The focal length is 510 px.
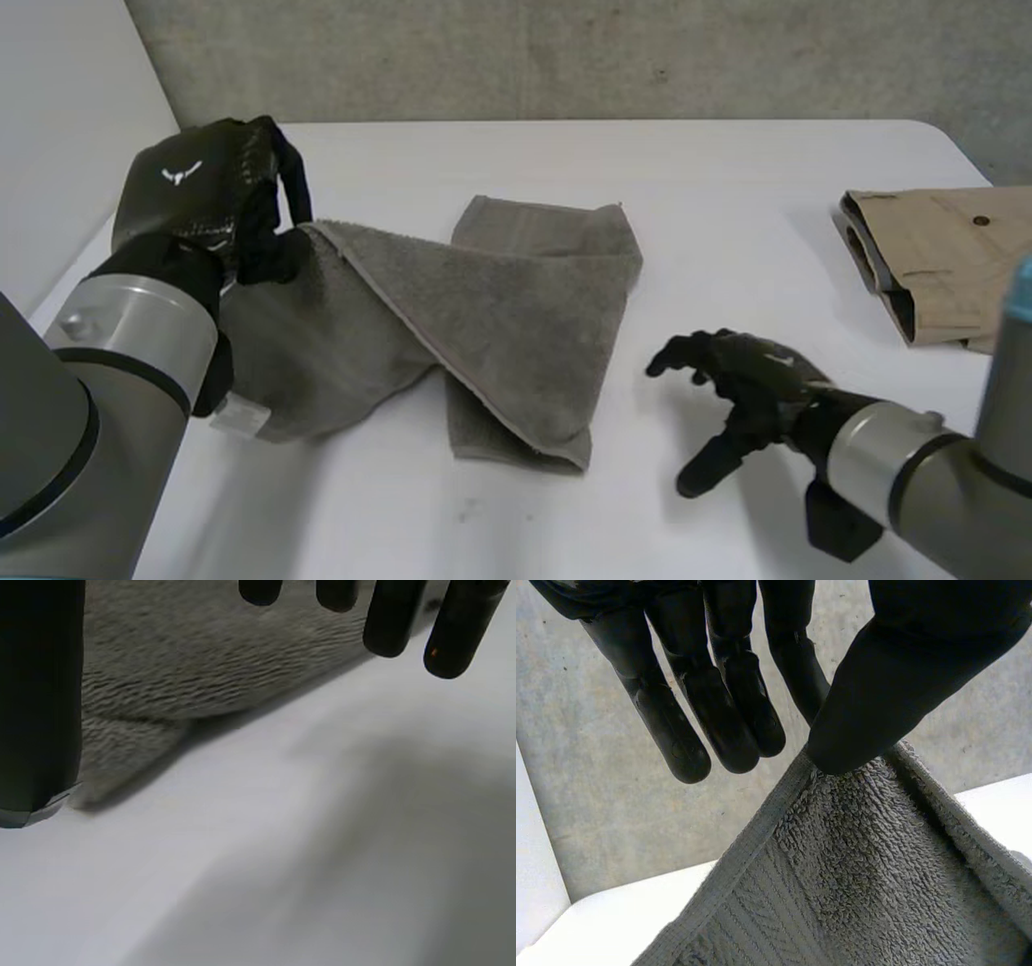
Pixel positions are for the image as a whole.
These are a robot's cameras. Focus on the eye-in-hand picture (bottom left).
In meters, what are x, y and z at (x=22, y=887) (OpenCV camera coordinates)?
(-0.079, 0.039, 0.172)

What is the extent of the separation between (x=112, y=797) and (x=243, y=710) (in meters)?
0.083

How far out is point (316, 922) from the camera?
14.5 cm

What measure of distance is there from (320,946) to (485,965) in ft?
0.135

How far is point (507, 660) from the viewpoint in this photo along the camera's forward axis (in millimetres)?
265

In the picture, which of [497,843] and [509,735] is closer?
[497,843]

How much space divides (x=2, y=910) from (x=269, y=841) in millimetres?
89

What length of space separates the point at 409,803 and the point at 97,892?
0.110m

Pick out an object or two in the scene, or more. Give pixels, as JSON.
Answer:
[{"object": "towel", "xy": [168, 635]}]

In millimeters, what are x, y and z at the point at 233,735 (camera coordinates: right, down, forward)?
(-11, -18, 239)

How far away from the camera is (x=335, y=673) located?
280mm

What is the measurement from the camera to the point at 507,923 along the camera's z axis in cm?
13.6

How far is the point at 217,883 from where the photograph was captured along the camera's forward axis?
6.38 inches

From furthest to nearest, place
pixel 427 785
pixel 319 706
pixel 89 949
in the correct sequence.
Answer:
pixel 319 706 > pixel 427 785 > pixel 89 949

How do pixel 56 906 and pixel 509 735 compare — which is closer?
pixel 56 906

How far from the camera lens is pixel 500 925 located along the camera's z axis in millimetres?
136

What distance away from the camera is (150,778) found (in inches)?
8.50

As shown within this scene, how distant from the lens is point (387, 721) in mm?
231
